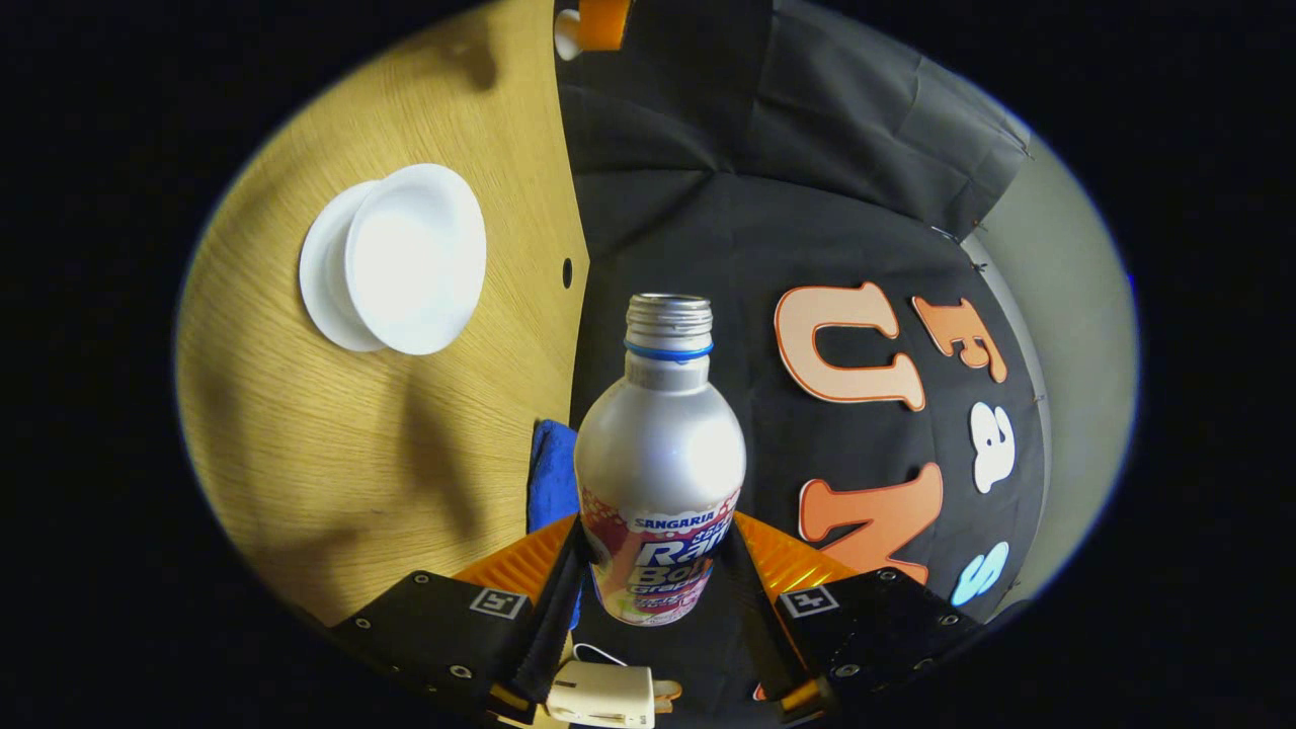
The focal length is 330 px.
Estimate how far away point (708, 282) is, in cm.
56.7
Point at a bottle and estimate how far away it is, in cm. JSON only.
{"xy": [659, 438], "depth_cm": 8.9}
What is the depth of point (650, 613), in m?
0.114
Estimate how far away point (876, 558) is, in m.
0.308
